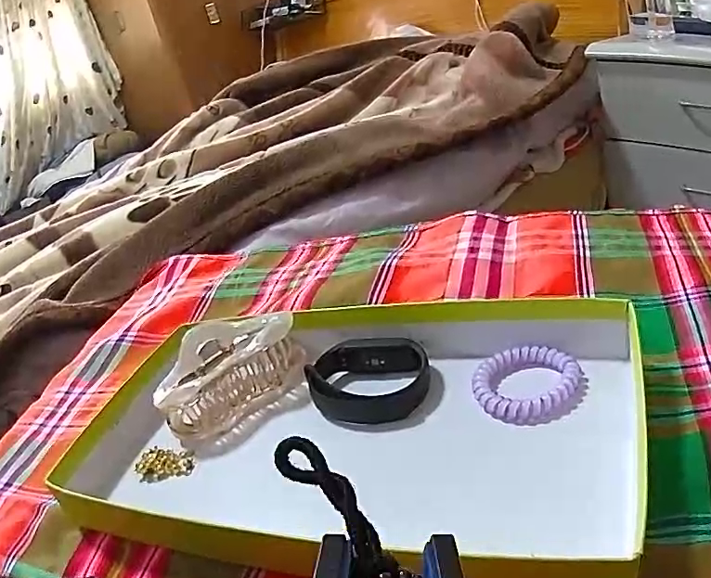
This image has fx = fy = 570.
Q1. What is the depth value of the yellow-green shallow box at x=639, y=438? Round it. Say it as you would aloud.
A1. Eighteen centimetres

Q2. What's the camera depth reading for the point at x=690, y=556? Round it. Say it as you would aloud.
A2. Sixteen centimetres

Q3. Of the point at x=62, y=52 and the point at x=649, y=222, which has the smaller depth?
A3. The point at x=649, y=222

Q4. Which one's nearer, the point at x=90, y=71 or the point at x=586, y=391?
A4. The point at x=586, y=391

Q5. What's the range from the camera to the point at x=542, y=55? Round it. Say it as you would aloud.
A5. Ninety-two centimetres

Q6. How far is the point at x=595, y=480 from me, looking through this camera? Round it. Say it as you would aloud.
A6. Twenty-one centimetres

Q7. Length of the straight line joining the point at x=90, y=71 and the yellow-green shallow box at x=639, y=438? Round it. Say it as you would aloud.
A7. Two hundred seventy-six centimetres

